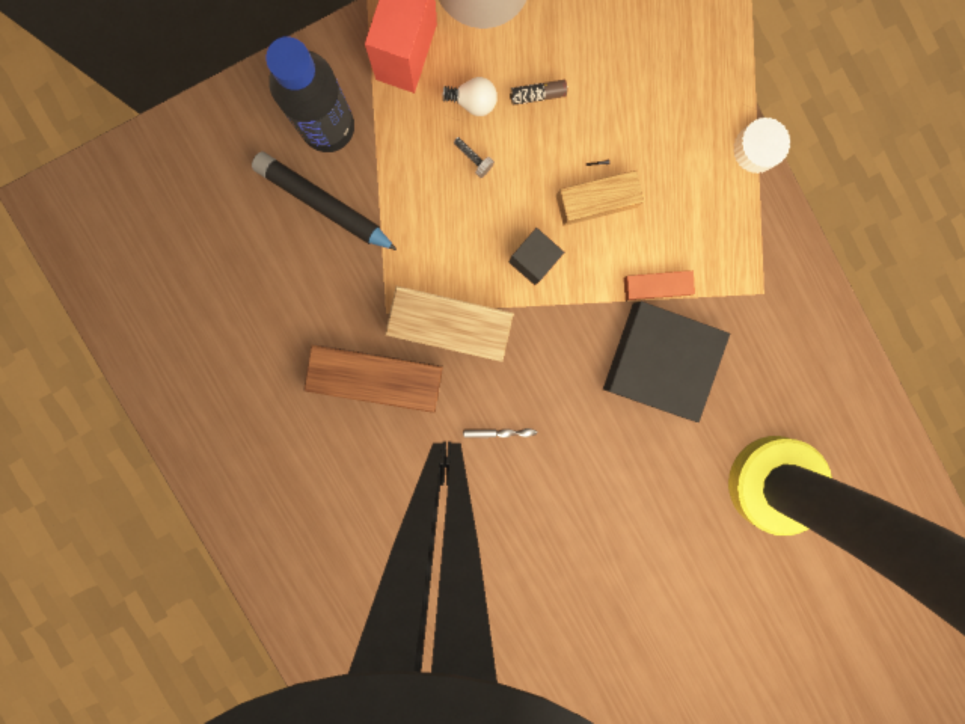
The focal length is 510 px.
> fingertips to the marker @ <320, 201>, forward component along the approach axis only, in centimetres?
30.2 cm along the approach axis.
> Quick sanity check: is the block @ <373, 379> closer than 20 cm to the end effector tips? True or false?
false
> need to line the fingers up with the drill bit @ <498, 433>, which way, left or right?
Right, that's it.
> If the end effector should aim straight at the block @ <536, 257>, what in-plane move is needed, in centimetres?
6.3 cm right and 2.1 cm up, then it's aligned.
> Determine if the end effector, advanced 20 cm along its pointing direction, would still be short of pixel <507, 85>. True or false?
true
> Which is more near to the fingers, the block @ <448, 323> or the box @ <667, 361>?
I'd say the block.
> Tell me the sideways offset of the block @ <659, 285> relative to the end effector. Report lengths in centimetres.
About 17.9 cm right.
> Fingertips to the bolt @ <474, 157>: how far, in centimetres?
About 34.1 cm from the bolt @ <474, 157>.
